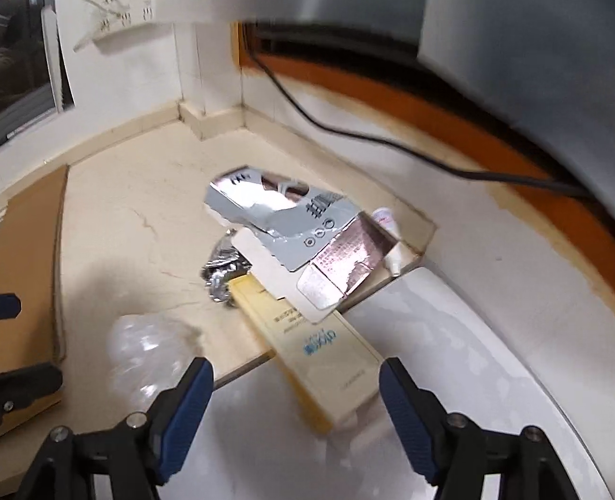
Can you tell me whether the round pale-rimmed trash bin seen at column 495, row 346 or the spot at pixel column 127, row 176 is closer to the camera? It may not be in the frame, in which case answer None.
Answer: None
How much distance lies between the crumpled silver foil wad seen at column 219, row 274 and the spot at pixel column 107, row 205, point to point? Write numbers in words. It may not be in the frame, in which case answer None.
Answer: twenty-six centimetres
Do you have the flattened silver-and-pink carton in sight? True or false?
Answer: true
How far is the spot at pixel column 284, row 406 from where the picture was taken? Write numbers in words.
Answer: eighteen centimetres
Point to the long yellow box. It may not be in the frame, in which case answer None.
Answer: column 319, row 352
